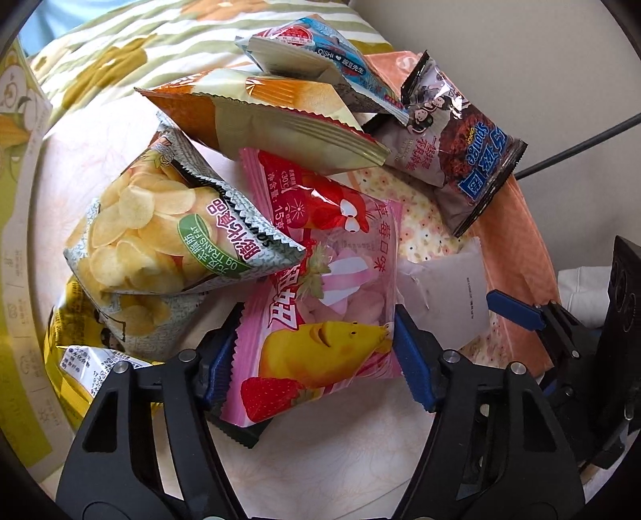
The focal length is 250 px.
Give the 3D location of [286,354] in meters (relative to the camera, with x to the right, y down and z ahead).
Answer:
(-0.012, 0.038, 0.081)

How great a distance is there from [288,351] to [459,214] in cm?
17.6

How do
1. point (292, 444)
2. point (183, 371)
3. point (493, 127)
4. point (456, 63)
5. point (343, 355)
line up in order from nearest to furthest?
1. point (183, 371)
2. point (343, 355)
3. point (292, 444)
4. point (493, 127)
5. point (456, 63)

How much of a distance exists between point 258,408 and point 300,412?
0.201 feet

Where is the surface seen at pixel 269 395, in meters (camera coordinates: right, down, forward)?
(-0.018, 0.053, 0.075)

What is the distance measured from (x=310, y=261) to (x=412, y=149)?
134 millimetres

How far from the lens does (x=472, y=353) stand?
161mm

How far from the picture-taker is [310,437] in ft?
0.374

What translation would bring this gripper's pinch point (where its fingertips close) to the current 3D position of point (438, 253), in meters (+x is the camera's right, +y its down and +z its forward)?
(0.093, -0.030, 0.048)

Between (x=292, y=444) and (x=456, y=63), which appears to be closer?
(x=292, y=444)

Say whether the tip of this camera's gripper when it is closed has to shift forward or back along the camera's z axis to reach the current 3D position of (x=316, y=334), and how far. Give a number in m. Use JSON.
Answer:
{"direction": "back", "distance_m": 0.046}

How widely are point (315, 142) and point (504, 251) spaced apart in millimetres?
196

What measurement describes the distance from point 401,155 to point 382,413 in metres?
0.187

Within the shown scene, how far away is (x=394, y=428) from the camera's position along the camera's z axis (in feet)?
0.419

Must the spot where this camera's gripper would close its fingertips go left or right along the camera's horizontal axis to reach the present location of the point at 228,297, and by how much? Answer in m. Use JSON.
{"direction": "left", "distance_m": 0.051}

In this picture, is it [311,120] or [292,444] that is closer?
[311,120]

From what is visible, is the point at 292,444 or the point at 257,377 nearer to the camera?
the point at 257,377

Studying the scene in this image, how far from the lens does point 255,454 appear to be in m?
0.103

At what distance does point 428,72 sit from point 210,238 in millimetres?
208

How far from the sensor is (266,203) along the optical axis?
9.4 cm

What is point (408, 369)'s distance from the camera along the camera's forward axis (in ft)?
0.271

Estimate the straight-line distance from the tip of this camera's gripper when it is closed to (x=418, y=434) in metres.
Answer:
0.124

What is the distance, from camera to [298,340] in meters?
0.083

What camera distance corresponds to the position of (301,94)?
0.088m

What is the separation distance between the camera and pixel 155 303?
91mm

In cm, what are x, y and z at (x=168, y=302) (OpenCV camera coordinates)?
(-7.0, 2.5, 9.5)

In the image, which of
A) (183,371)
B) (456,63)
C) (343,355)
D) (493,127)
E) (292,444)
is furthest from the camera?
(456,63)
